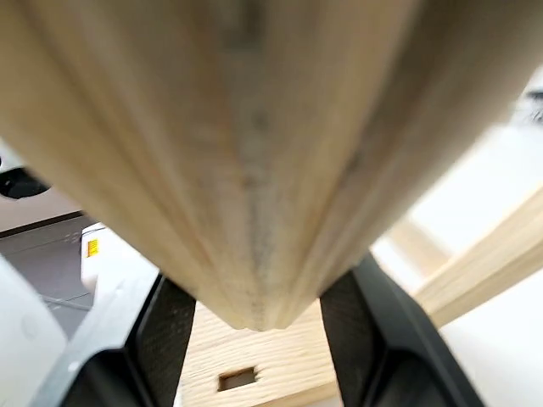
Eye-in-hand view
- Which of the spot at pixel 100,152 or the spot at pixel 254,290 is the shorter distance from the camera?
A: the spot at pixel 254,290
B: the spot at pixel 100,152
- B
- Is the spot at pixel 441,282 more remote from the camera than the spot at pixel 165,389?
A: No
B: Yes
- B
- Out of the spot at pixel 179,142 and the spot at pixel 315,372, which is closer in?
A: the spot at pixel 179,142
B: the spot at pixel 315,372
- A
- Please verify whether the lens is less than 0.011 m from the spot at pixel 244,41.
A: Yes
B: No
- B
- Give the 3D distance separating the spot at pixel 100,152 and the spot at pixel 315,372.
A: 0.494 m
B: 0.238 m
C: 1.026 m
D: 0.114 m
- B
